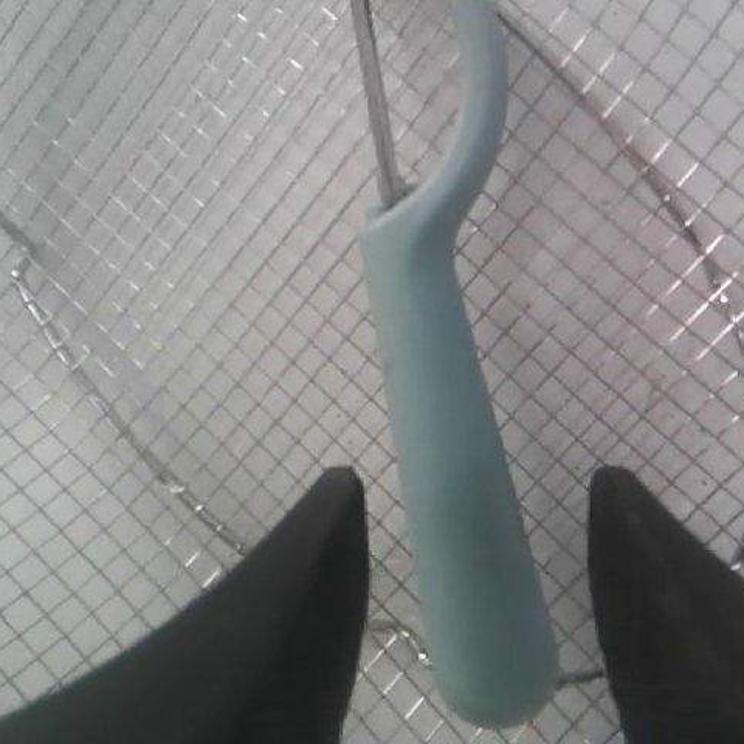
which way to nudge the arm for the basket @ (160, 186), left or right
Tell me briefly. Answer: Left for the basket @ (160, 186).
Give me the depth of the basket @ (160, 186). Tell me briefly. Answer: The basket @ (160, 186) sits about 179 millimetres away.
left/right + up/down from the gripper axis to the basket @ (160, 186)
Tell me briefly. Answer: Go 72 millimetres to the left and 45 millimetres up.
